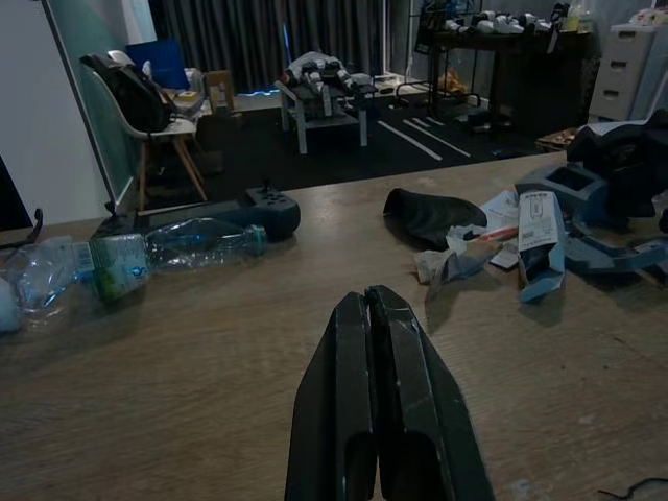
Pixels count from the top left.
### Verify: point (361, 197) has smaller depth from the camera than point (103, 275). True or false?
False.

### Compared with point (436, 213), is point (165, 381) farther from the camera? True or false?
False.

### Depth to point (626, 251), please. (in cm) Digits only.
36.2

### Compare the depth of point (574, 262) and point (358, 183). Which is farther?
point (358, 183)

